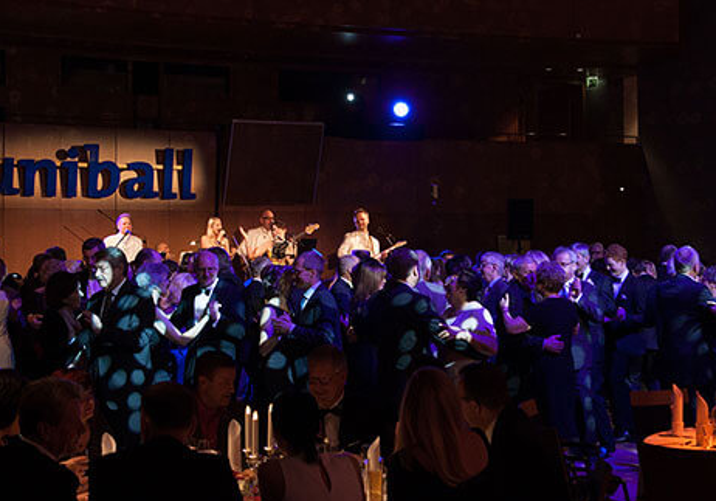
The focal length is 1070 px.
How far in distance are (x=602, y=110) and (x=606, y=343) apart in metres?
11.5

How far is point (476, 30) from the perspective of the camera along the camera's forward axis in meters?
16.1

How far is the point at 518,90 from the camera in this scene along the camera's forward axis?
19217 millimetres

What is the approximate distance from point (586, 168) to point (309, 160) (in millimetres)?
4989

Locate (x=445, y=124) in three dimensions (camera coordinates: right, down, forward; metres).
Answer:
(1.55, -2.22, 18.73)

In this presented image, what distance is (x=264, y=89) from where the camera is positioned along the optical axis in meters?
17.5

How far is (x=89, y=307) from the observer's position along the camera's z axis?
675 cm

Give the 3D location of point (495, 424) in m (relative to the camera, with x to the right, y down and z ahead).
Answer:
(0.51, 0.64, 3.94)

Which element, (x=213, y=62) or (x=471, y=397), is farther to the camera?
(x=213, y=62)

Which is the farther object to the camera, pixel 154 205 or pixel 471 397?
pixel 154 205

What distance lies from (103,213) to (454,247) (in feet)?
18.6

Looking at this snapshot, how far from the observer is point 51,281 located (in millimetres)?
7462

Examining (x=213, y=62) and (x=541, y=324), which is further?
(x=213, y=62)

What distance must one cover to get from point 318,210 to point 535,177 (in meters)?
3.84

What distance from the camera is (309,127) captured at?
16524 mm

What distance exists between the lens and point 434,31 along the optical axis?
15916 millimetres

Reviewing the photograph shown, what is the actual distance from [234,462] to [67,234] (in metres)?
11.2

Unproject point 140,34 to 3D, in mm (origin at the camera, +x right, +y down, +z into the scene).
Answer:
(-3197, -3165, 15646)

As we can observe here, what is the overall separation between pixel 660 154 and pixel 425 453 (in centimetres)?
1537

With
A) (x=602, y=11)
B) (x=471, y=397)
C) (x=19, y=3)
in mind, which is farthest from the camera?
(x=602, y=11)

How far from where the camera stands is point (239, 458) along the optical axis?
4.48 metres

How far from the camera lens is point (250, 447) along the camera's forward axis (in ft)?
14.6

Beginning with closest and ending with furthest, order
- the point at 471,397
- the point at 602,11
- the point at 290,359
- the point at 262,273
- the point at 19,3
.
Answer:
1. the point at 471,397
2. the point at 290,359
3. the point at 262,273
4. the point at 19,3
5. the point at 602,11
